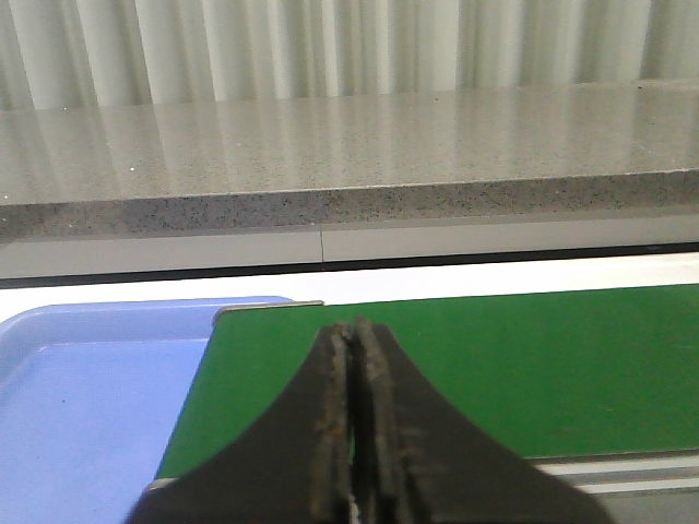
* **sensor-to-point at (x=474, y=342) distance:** 13.3in
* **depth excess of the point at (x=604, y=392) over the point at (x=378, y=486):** 8.6in
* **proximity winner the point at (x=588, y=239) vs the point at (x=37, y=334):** The point at (x=37, y=334)
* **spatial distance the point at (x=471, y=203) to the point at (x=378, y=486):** 20.0in
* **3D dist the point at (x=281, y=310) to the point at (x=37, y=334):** 9.4in
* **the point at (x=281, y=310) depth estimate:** 15.0in
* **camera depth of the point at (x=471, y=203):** 22.0in
